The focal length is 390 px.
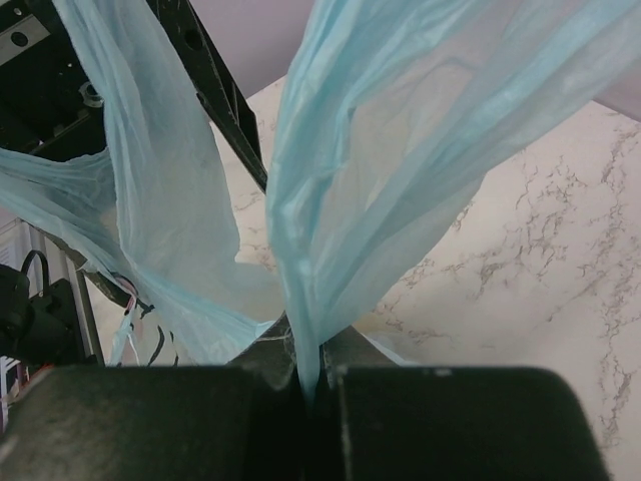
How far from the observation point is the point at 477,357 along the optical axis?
0.376 meters

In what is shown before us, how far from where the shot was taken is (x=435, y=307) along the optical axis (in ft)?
1.358

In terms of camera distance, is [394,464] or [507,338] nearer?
[394,464]

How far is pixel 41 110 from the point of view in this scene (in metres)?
0.185

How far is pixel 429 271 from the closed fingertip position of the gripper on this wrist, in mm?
313

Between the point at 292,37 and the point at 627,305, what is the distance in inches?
26.74

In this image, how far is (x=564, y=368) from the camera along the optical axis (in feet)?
1.153

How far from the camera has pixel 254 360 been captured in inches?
3.15

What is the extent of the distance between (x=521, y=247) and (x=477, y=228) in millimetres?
50

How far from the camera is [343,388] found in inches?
1.45

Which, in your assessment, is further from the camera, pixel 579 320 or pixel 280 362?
pixel 579 320

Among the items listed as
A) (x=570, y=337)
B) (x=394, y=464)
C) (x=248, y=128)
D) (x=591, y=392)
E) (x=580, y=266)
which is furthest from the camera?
(x=580, y=266)

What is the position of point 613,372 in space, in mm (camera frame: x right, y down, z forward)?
(259, 115, 340)

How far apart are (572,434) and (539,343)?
1.298 ft

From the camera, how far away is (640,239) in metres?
0.395

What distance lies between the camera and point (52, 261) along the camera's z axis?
60.7 cm

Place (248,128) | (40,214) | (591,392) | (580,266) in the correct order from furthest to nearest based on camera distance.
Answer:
1. (580,266)
2. (591,392)
3. (248,128)
4. (40,214)

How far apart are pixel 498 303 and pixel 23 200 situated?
1.298 ft

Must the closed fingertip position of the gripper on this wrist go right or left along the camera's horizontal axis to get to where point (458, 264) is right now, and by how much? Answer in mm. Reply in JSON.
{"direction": "right", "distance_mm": 156}

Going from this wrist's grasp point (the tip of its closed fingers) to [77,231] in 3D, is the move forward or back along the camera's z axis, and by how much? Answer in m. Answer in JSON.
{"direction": "forward", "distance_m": 0.029}

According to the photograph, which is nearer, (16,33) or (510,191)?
(16,33)

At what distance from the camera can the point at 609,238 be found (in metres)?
0.404

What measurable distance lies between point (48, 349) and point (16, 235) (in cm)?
29.5

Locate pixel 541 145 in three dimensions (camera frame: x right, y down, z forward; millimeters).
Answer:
(279, -120, 487)

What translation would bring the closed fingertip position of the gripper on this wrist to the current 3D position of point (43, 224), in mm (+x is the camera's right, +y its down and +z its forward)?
(-122, -28, 25)

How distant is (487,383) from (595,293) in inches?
17.02

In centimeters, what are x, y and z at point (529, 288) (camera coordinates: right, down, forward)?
(21.5, 4.8, 39.8)
